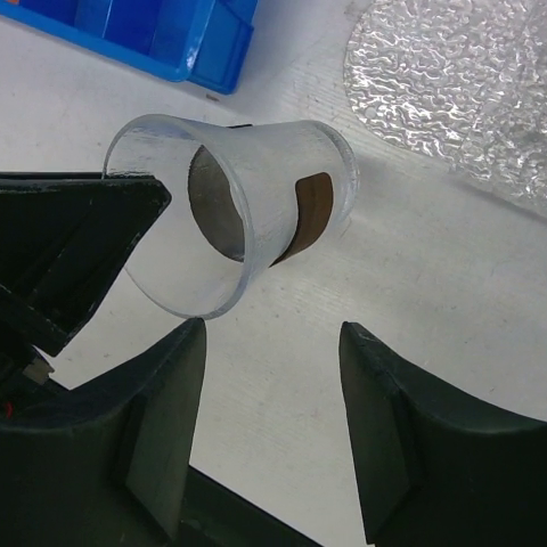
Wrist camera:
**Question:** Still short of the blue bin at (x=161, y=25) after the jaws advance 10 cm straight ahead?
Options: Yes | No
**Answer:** Yes

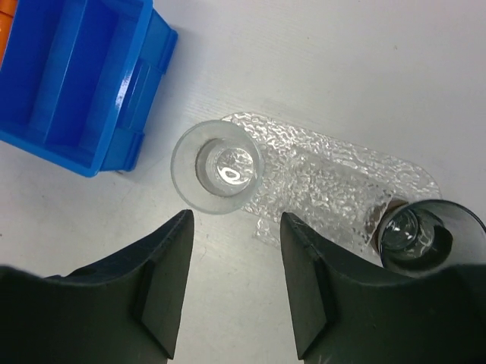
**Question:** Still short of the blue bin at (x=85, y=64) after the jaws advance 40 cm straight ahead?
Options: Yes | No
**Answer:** No

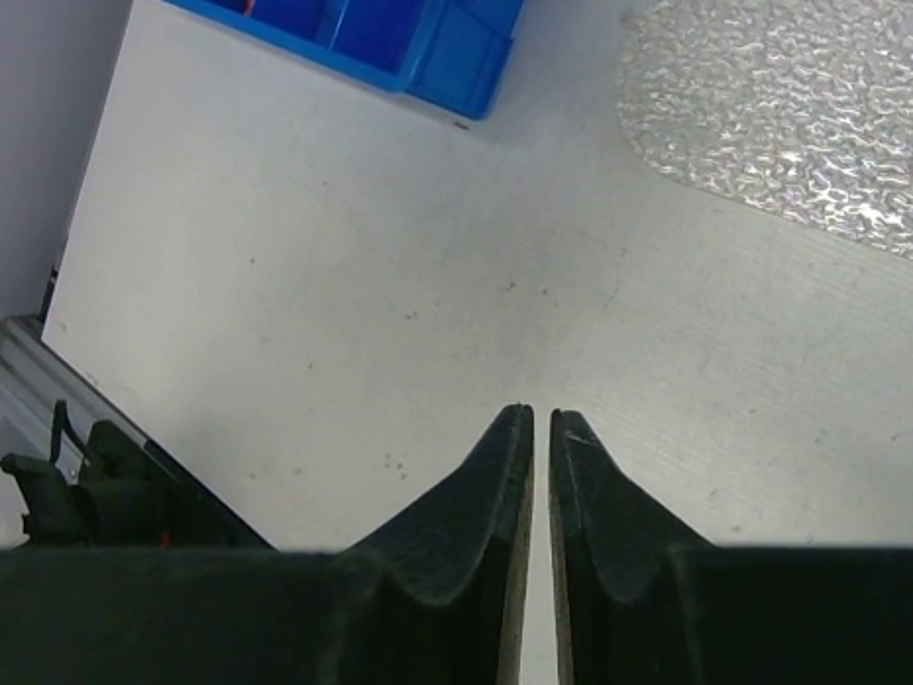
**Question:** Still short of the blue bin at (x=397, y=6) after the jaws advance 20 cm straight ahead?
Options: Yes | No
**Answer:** Yes

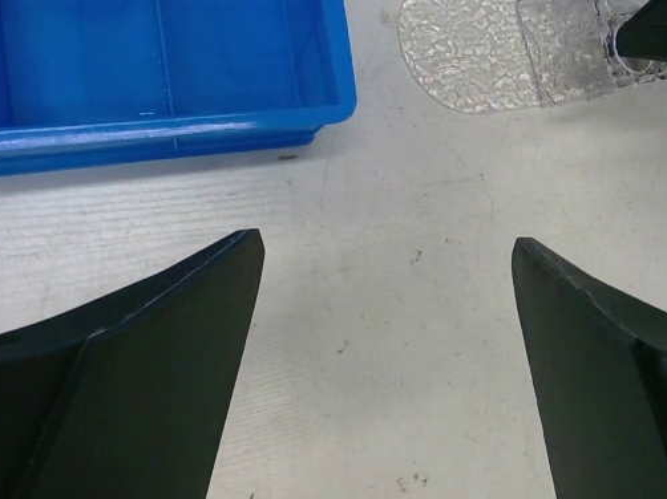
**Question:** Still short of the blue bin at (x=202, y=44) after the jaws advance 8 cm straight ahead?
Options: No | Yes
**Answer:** Yes

